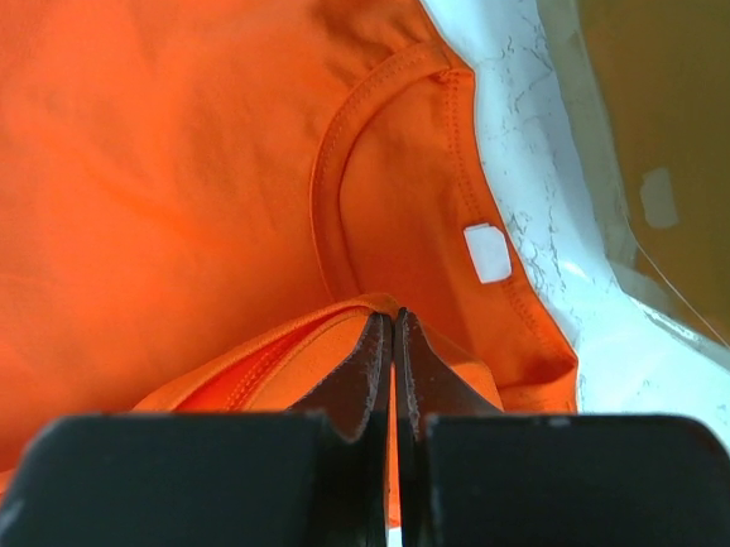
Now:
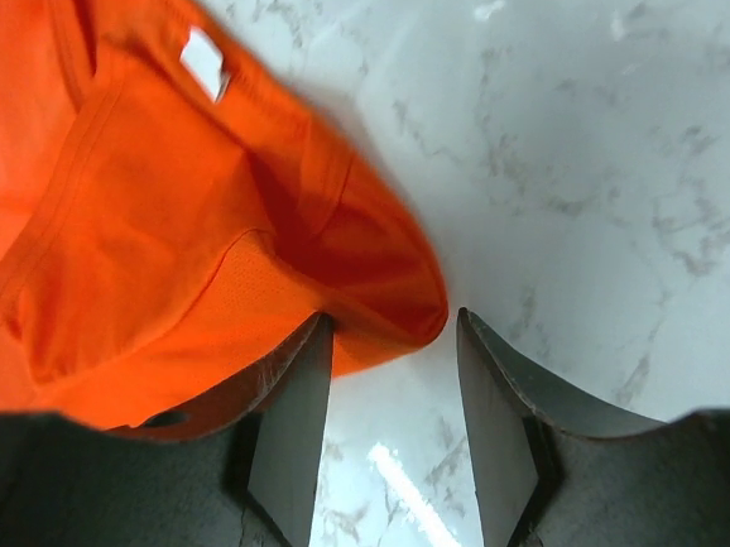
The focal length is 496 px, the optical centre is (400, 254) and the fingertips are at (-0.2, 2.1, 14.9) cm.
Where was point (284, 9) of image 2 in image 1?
[537, 269]
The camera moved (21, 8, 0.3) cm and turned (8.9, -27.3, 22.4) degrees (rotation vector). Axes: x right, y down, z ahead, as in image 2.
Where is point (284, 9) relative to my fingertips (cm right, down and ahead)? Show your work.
In image 1: (537, 269)
Lens distortion: small
Without the rotation = (537, 269) rotated by (-8.9, 27.3, -22.4) degrees = (865, 236)
Shift in x = 865 − 284 = 581 px
Pixels from centre = 865 − 400 = 465 px
Depth = (focal length × move right − pixels from centre × move ahead) ÷ shift = (496 × 21 − 465 × 0.3) ÷ 581 = (10416 − 139.5) ÷ 581 = 10276.5 ÷ 581 = 17.7 cm
Right of the camera ≈ -4.2 cm
Down from the camera ≈ -8.9 cm
From the fingertips = (right, down, depth) − fingertips = (-4.2, -8.9, 17.7) − (-0.2, 2.1, 14.9) = (-4.0, -11.0, 2.8) cm
Is that point where the fingertips would close? no
